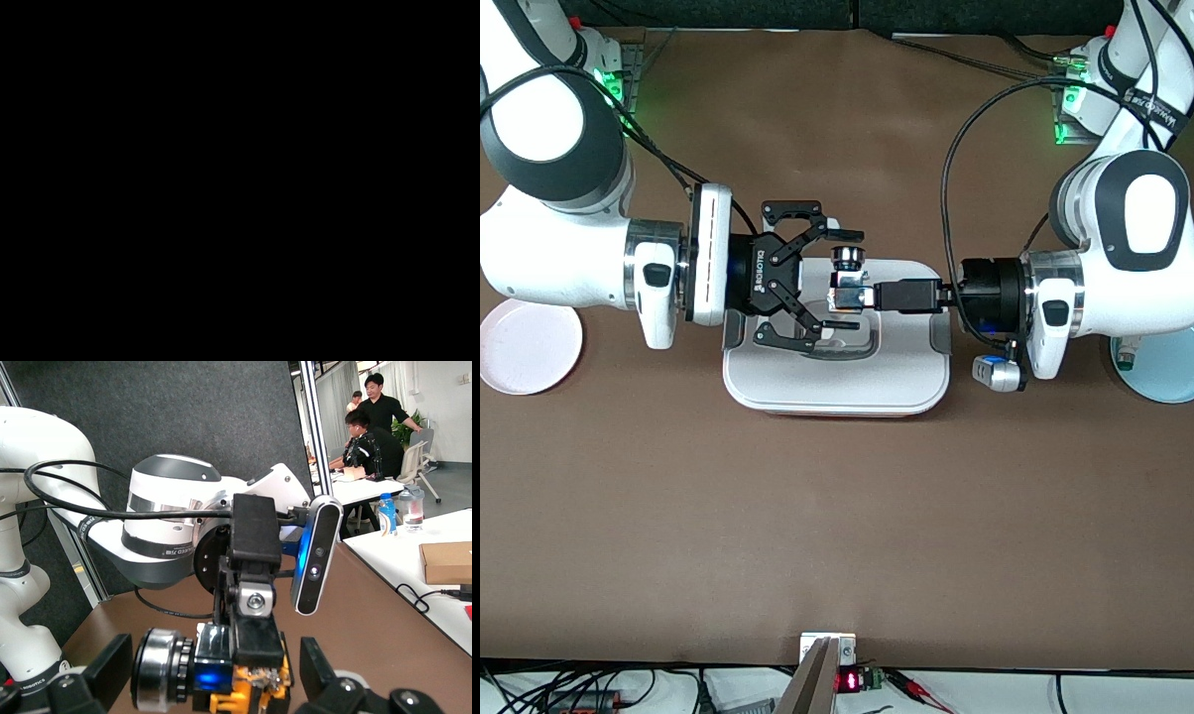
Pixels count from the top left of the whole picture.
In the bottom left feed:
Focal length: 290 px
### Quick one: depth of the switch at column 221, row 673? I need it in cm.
16.1 cm

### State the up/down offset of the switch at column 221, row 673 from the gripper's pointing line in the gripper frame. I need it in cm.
Down: 1.6 cm

